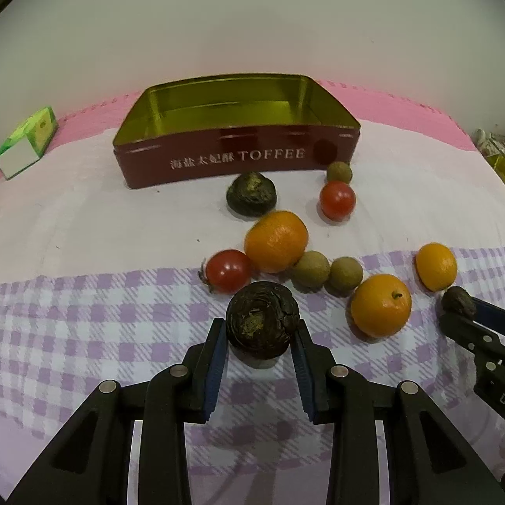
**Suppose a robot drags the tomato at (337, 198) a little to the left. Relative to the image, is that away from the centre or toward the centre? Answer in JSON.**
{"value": "toward the centre"}

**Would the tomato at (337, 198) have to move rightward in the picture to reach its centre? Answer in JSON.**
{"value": "no"}

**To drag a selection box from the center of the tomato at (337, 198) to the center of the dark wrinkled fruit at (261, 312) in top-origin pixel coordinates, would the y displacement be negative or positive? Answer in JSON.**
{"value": "positive"}

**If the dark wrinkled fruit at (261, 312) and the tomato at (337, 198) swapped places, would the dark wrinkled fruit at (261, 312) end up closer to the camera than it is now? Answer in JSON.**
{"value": "no"}

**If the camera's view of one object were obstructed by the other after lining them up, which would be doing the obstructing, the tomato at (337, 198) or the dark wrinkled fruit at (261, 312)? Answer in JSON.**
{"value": "the dark wrinkled fruit"}

